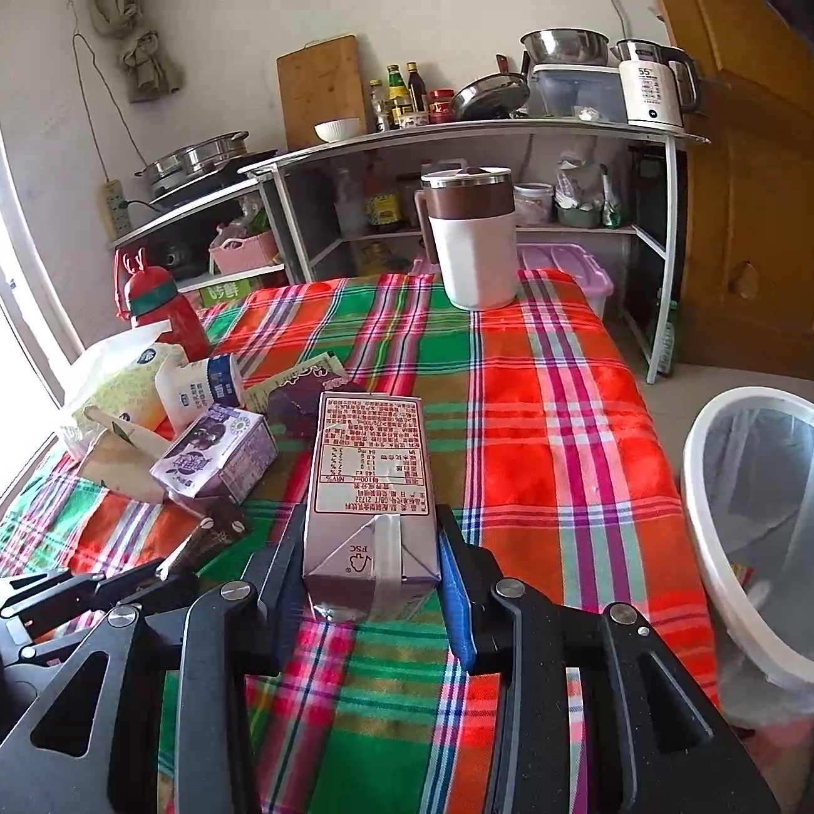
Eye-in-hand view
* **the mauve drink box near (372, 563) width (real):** 1.4 inches
